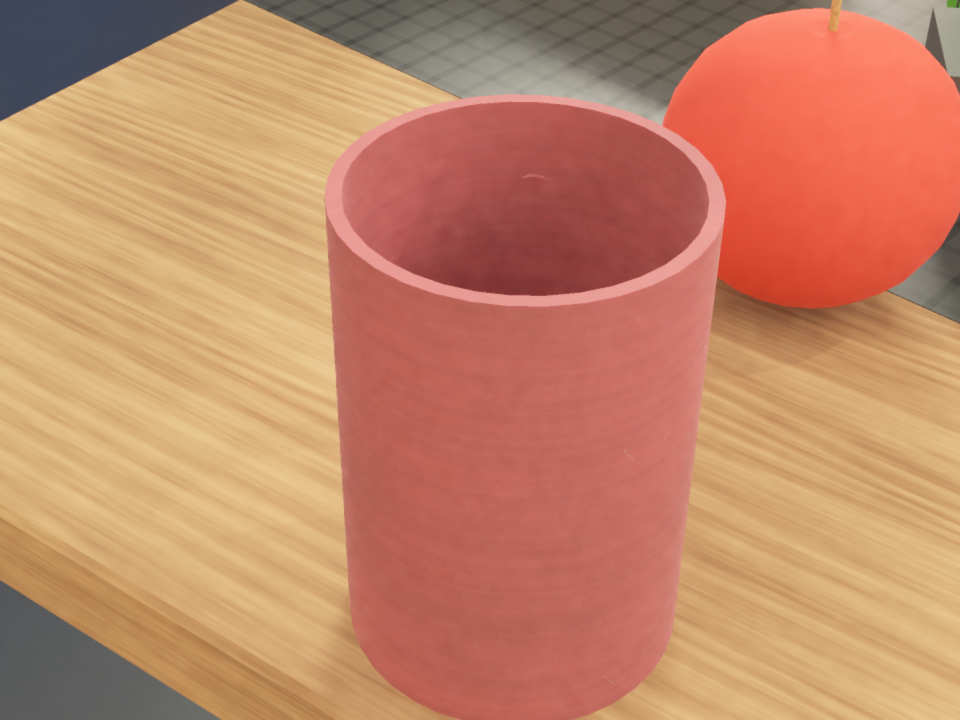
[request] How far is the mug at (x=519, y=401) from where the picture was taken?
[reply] 26.6 centimeters
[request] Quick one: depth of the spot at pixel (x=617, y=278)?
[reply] 32.6 centimeters
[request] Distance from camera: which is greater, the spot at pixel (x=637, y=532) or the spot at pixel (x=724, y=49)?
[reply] the spot at pixel (x=724, y=49)
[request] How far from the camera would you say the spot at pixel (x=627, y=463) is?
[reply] 28.2 centimeters
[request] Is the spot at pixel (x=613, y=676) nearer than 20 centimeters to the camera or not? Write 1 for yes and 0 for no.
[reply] 0
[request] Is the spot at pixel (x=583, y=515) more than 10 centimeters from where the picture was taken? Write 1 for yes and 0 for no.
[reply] 1
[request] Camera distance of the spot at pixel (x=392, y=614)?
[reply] 31.3 centimeters
